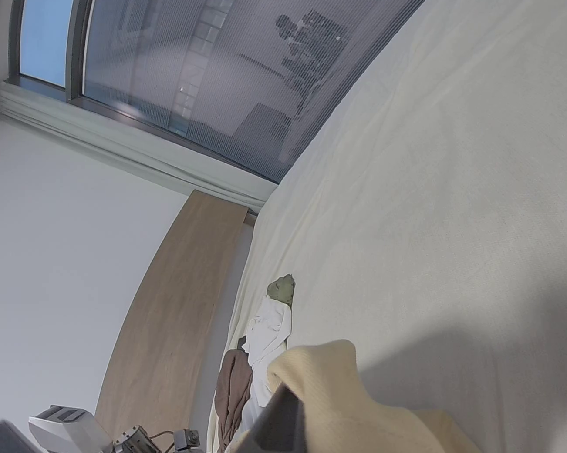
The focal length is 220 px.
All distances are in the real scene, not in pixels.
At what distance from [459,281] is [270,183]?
1.253 metres

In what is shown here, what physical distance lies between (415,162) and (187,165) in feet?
4.095

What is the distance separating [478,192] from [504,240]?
67 millimetres

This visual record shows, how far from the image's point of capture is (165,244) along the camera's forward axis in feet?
3.798

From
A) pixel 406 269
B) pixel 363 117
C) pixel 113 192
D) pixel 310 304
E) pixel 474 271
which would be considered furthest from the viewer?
pixel 113 192

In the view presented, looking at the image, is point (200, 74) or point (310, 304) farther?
point (200, 74)

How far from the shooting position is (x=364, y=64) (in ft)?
3.065

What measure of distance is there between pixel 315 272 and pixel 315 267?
1.5 centimetres

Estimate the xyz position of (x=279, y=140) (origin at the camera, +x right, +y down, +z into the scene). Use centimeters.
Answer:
(-3.3, -52.3, 134.3)

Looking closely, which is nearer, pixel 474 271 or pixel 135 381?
pixel 474 271

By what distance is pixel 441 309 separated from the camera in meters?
0.181

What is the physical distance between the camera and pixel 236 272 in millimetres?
1282

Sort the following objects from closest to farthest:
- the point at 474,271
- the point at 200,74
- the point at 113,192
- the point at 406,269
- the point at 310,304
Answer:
the point at 474,271 < the point at 406,269 < the point at 310,304 < the point at 200,74 < the point at 113,192

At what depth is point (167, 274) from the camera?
1.070 m

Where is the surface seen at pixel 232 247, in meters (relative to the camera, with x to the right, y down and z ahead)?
(-0.297, 0.119, 1.302)

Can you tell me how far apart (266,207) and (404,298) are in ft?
3.783

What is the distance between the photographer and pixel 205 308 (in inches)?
41.21

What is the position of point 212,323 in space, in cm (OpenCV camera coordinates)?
(-35.4, 46.1, 102.4)

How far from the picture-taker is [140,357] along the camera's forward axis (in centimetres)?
80.7

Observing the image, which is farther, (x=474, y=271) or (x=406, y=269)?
(x=406, y=269)

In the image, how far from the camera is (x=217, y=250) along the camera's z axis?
1.256 metres

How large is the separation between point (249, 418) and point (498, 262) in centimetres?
57.6

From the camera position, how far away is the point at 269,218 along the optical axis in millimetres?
1132
